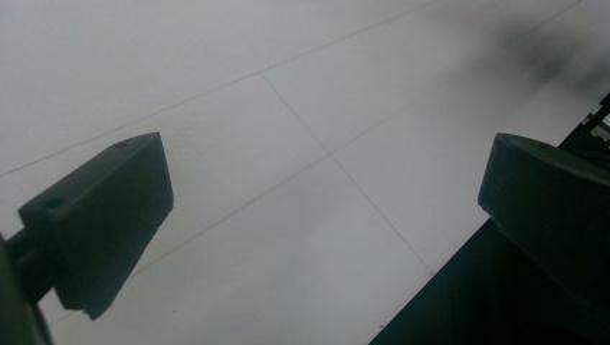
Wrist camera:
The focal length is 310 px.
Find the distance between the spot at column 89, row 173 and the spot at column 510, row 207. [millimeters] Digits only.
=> 93
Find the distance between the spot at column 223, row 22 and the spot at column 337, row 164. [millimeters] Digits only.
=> 168
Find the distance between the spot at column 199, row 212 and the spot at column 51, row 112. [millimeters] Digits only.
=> 121
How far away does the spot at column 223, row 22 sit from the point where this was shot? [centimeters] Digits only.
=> 27.7
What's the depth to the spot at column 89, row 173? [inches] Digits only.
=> 2.6
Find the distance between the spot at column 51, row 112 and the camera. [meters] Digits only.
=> 0.205
